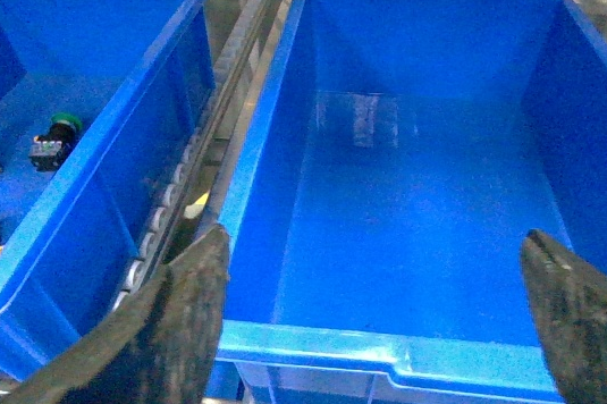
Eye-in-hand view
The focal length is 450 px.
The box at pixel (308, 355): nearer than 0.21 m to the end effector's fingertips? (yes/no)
yes
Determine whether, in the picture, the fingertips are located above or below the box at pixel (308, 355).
above
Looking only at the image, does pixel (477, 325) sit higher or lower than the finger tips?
lower
